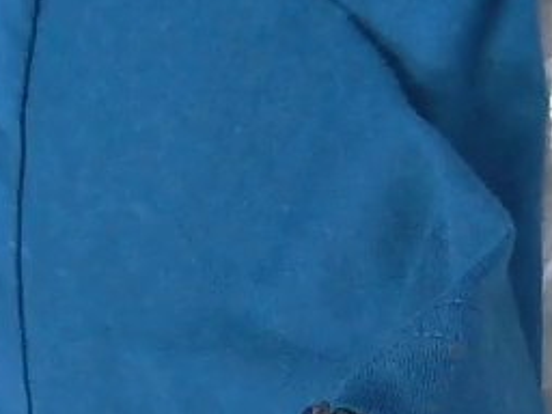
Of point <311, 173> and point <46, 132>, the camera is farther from point <46, 132>.
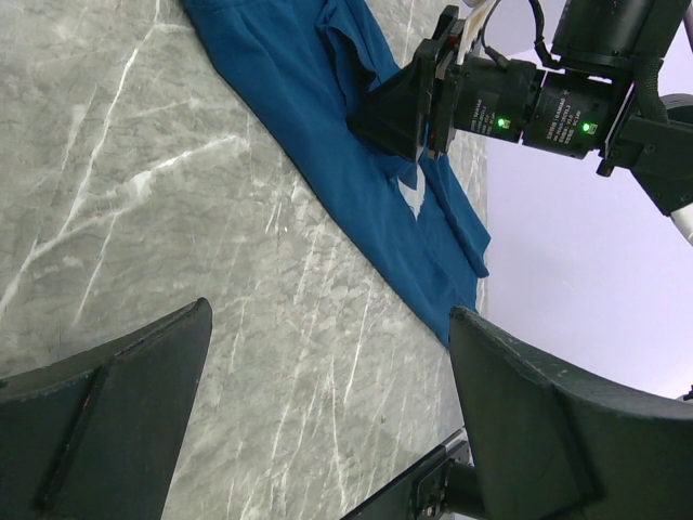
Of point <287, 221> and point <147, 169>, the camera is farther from point <287, 221>.
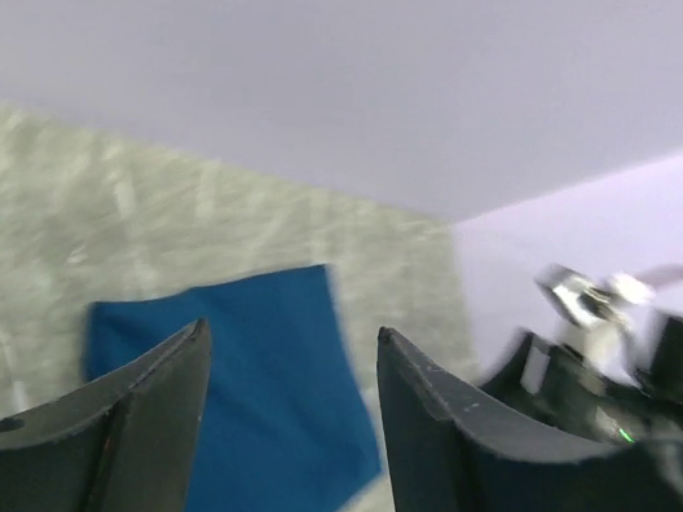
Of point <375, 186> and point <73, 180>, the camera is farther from point <375, 186>.
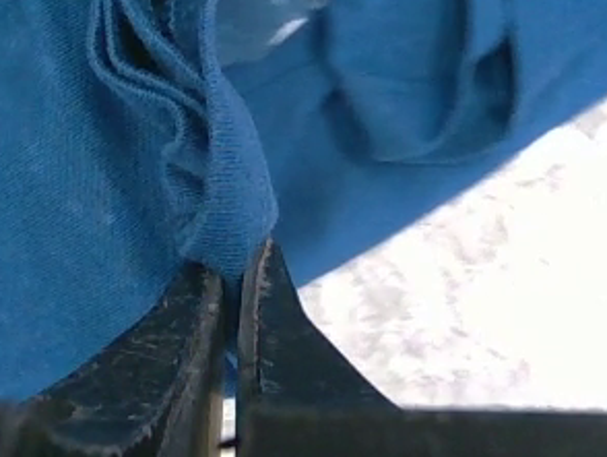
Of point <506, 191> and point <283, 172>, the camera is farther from point <506, 191>.
